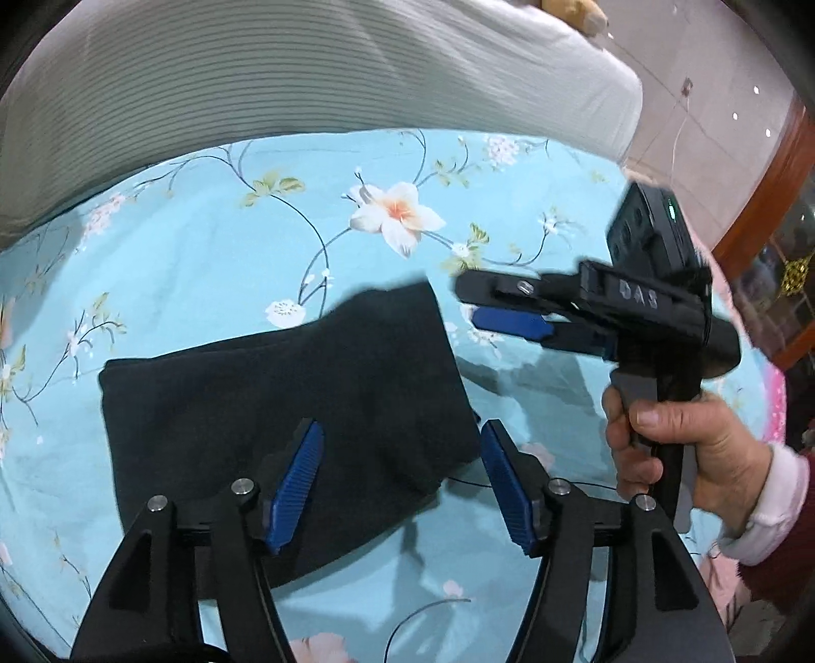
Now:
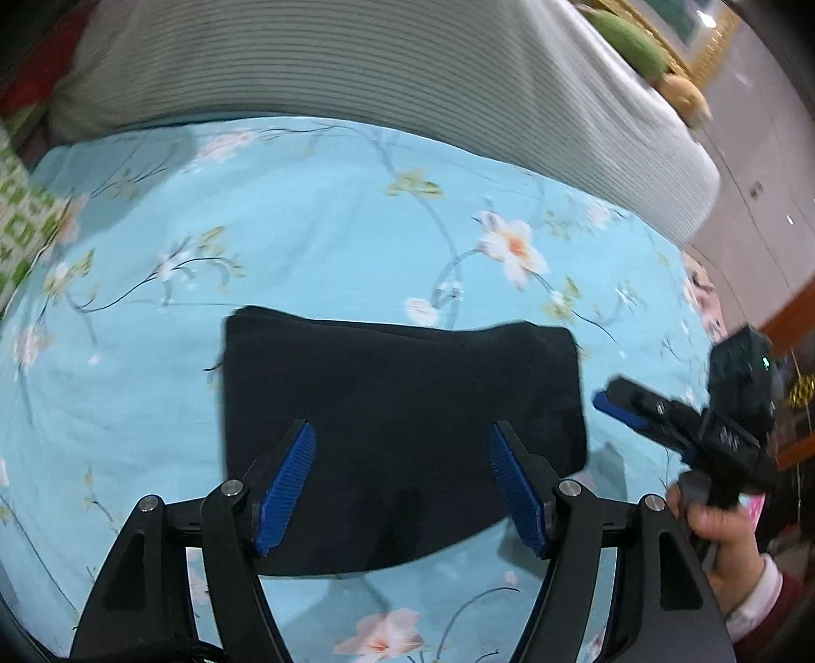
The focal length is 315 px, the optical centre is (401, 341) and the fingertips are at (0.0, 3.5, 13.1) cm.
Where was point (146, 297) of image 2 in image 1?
[64, 375]
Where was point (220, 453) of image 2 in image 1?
[115, 502]
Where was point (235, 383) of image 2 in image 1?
[111, 430]
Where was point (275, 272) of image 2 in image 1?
[148, 321]
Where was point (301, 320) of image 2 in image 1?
[142, 361]
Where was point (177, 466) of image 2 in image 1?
[105, 516]
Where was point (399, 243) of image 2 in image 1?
[259, 250]
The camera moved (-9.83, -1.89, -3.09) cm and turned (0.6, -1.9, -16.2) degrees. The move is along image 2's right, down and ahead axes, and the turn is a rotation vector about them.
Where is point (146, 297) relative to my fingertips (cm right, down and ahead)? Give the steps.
Same point in image 1: (64, 375)
Lens distortion: too large to triangulate
Depth by eye ≈ 20.9 cm
Right of the camera ≈ -22.5 cm
Down from the camera ≈ -3.9 cm
Offset = (right, down, depth) − fingertips = (-22.5, -3.9, 20.9) − (0.0, 3.5, 13.1) = (-22.5, -7.4, 7.8) cm
Would closing now pinch that exact spot? no
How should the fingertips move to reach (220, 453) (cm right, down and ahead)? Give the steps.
Same point in image 1: (115, 502)
Lens distortion: too large to triangulate
Depth by eye ≈ 19.2 cm
Right of the camera ≈ -13.2 cm
Down from the camera ≈ 8.1 cm
Offset = (right, down, depth) − fingertips = (-13.2, 8.1, 19.2) − (0.0, 3.5, 13.1) = (-13.2, 4.6, 6.1) cm
Would closing now pinch that exact spot? no
